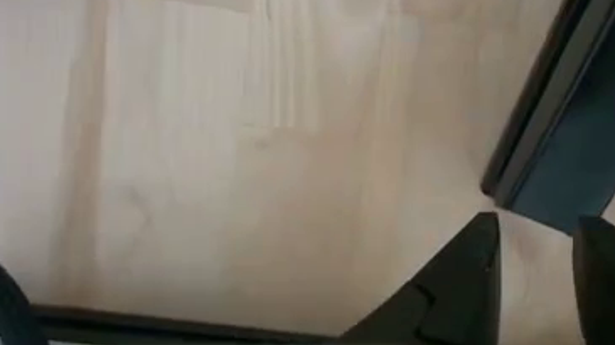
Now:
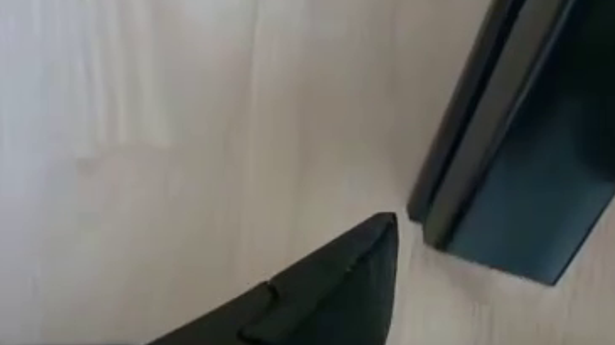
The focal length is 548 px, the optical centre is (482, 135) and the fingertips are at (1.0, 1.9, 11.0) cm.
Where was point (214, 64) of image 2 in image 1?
[353, 78]
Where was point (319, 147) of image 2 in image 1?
[421, 137]
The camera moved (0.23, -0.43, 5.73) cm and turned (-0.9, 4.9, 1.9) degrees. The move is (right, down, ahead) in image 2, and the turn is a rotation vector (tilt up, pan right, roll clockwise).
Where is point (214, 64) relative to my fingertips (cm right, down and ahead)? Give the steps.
Same point in image 1: (353, 78)
Lens distortion: small
With the camera's turn undone = (353, 78) rotated by (0.9, -4.9, -1.9) degrees = (300, 73)
Disparity in x = 300 - 214 = 86 px
Pixels from centre = 300 - 482 = -182 px
Depth = (focal length × move right - pixels from centre × move ahead) / disparity = (548 × 0.23 - (-182) × 5.73) / 86 = (126.04 - (-1042.86)) / 86 = 1168.9 / 86 = 13.6 cm
Right of the camera = (x - centre x) × depth / focal length = (214 - 482) × 13.6 / 548 = -6.7 cm
Down from the camera = (y - centre y) × depth / focal length = (64 - 135) × 13.6 / 548 = -1.8 cm
From the fingertips = (right, down, depth) - fingertips = (-6.7, -1.8, 13.6) - (1.0, 1.9, 11.0) = (-7.7, -3.7, 2.6) cm
Between the fingers? no
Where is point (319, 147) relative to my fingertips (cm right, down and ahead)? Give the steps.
Same point in image 1: (421, 137)
Lens distortion: small
With the camera's turn undone = (421, 137) rotated by (0.9, -4.9, -1.9) degrees = (373, 131)
Disparity in x = 373 - 319 = 54 px
Pixels from centre = 373 - 482 = -109 px
Depth = (focal length × move right - pixels from centre × move ahead) / disparity = (548 × 0.23 - (-109) × 5.73) / 54 = (126.04 - (-624.57)) / 54 = 750.61 / 54 = 13.9 cm
Right of the camera = (x - centre x) × depth / focal length = (319 - 482) × 13.9 / 548 = -4.1 cm
Down from the camera = (y - centre y) × depth / focal length = (147 - 135) × 13.9 / 548 = 0.3 cm
From the fingertips = (right, down, depth) - fingertips = (-4.1, 0.3, 13.9) - (1.0, 1.9, 11.0) = (-5.1, -1.6, 2.9) cm
Between the fingers? no
